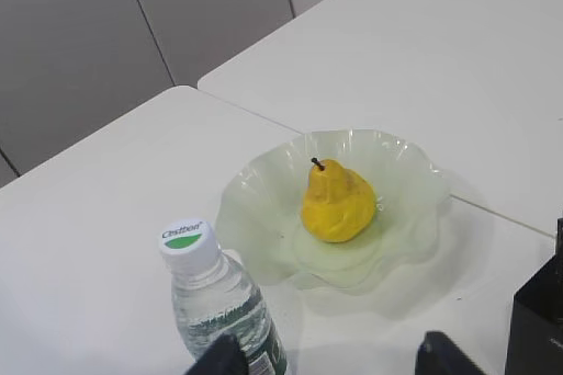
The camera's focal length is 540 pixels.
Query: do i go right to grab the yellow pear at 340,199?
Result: Yes
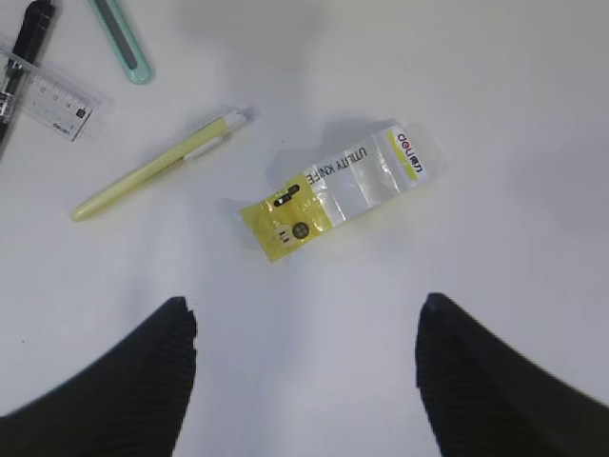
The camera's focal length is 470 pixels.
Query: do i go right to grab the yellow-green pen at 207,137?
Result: No
